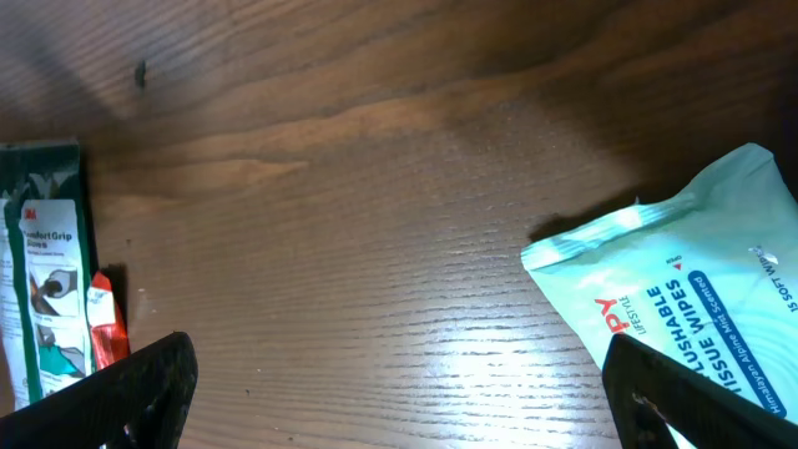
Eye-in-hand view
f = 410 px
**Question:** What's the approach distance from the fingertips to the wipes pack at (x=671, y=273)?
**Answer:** 4.3 centimeters.

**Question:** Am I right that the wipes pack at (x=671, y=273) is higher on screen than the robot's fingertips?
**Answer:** Yes.

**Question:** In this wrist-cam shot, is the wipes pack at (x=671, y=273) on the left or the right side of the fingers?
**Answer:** Easy: right.

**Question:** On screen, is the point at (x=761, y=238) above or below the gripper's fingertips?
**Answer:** In the image, the point at (x=761, y=238) is above the gripper's fingertips.

